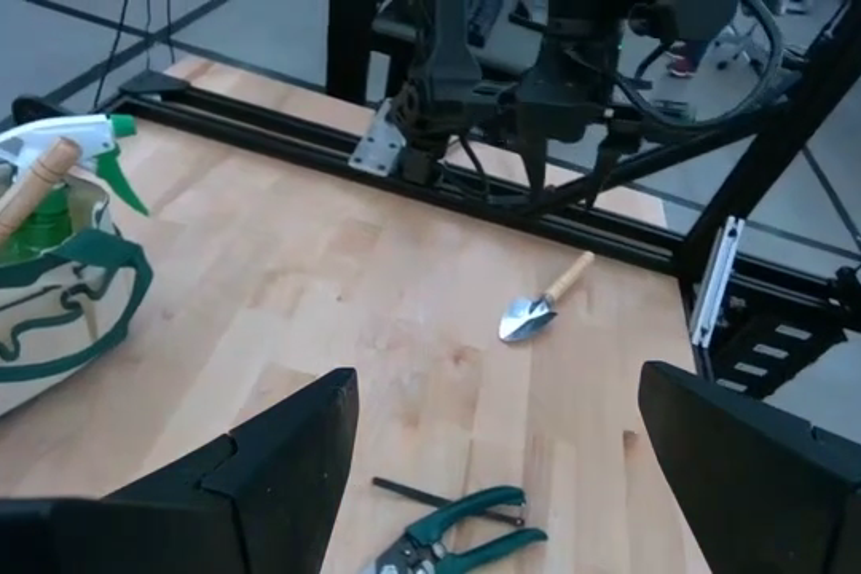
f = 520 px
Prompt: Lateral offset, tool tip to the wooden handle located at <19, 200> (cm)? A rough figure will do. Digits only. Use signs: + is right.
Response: -27

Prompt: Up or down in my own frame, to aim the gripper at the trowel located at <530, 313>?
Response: down

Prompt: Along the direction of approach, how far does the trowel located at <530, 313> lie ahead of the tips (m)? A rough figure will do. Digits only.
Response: 0.41

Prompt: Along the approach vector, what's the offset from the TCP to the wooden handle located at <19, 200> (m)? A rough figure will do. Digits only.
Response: 0.21

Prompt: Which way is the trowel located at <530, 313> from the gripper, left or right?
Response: right

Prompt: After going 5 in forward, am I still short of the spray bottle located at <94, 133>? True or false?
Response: True.

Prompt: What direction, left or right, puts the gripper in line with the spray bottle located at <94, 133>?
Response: left

